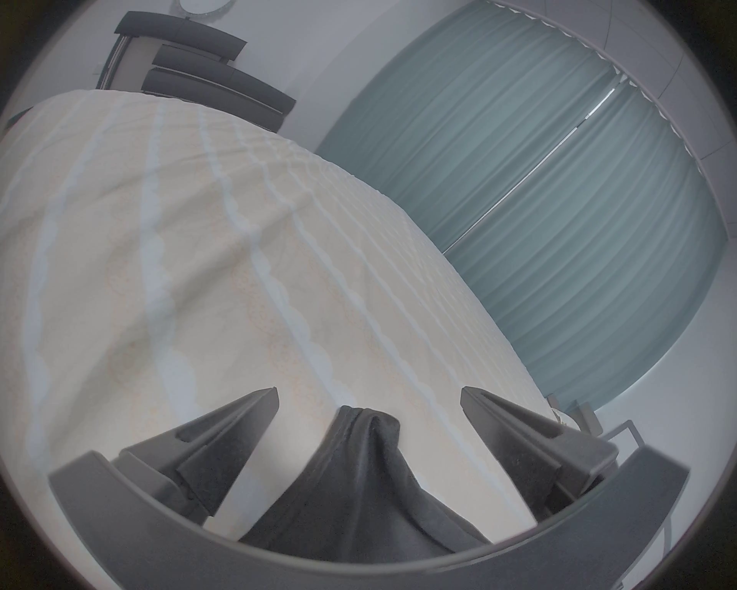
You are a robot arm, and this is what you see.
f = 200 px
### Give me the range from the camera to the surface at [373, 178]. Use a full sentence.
Along the camera's viewing axis, the surface at [373, 178] is 58.5 inches out.

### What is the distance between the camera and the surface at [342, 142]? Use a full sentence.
The depth of the surface at [342, 142] is 61.1 inches.

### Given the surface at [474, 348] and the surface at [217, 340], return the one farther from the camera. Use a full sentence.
When the surface at [474, 348] and the surface at [217, 340] are compared by camera distance, the farther is the surface at [474, 348].

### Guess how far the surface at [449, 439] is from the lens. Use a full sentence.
The distance from the camera to the surface at [449, 439] is 6.0 inches.

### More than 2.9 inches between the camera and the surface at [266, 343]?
yes

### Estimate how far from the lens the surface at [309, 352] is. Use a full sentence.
The z-distance from the camera to the surface at [309, 352] is 4.8 inches.

